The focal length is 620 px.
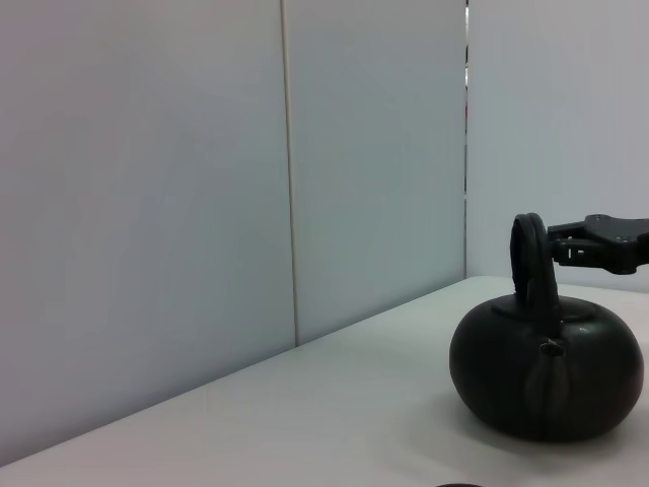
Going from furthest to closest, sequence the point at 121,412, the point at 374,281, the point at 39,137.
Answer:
1. the point at 374,281
2. the point at 121,412
3. the point at 39,137

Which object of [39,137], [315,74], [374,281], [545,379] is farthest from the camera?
[374,281]

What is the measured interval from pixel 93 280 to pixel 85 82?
147 mm

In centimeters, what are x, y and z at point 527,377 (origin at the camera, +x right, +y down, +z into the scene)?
(13.3, 8.4, 39.3)

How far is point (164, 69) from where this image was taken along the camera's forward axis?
50.5 centimetres

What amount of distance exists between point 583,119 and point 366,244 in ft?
1.095

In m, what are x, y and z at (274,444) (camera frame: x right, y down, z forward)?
(-0.031, 0.142, 0.444)

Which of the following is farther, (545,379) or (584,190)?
(584,190)

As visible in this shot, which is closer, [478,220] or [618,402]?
[618,402]

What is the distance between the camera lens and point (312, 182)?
0.651 meters

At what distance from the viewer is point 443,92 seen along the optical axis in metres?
0.837

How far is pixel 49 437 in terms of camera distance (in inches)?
18.19

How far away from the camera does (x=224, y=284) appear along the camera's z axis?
0.573 m

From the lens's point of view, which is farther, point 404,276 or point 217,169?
point 404,276

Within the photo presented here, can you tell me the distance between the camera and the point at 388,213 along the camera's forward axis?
76.5 cm

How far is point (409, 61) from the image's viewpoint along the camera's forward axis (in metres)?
0.766

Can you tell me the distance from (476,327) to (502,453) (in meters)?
0.084

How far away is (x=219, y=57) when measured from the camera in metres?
0.544

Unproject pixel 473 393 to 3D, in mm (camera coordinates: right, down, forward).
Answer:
(107, 102, 428)

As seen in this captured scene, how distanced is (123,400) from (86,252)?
0.127m

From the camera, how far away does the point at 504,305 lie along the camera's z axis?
0.433 m

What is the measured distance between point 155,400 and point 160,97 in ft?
0.833

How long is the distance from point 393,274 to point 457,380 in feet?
1.141
